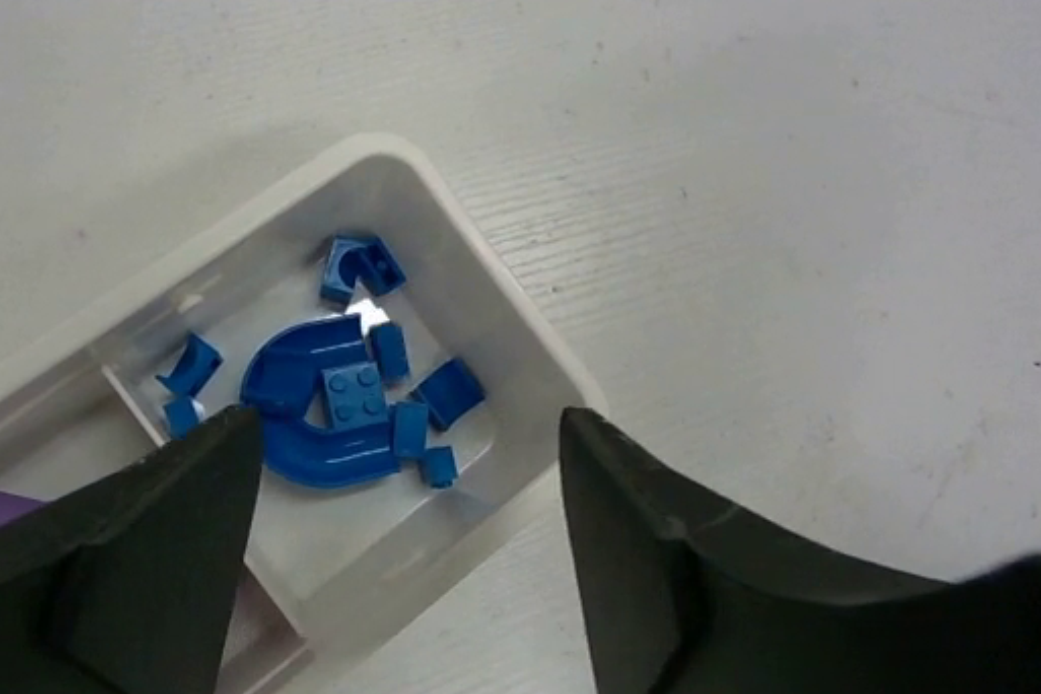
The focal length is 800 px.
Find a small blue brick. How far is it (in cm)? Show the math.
Position in the image: (386, 337)
Opposite edges: (383, 326), (399, 380)
Size in pixels = sqrt((399 - 383)**2 + (380 - 326)**2) = 56 px
Physical size ~ 1.7 cm
Distance = focal length * physical size / size in pixels = 800 * 1.7 / 56 = 24.3 cm
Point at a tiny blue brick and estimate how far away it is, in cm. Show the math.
Position in the image: (354, 388)
Opposite edges: (349, 366), (360, 426)
Size in pixels = sqrt((360 - 349)**2 + (426 - 366)**2) = 61 px
Physical size ~ 1.7 cm
Distance = focal length * physical size / size in pixels = 800 * 1.7 / 61 = 22.3 cm
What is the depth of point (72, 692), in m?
0.07
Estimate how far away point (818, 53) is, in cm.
29.6
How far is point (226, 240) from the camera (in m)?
0.18
